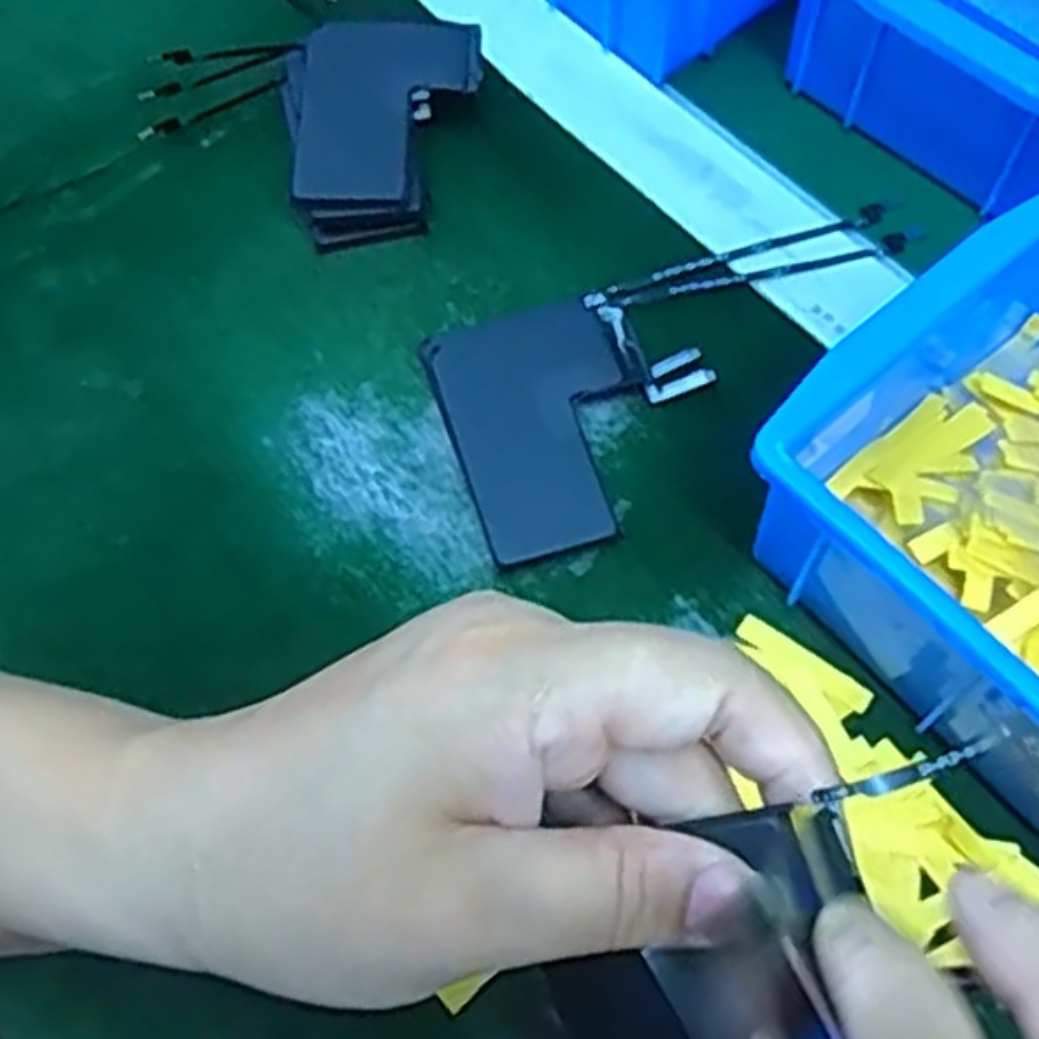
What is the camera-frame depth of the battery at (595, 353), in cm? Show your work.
Opposite edges: (428, 384), (906, 242)
True size across the view ≈ 15.2 cm
Apparent size = √((906 − 428)² + (384 − 242)²) = 499 px
Focal length ≈ 1130 px
Distance from the camera = focal length × true size / apparent size = 1130 × 15.2 / 499 = 34.4 cm
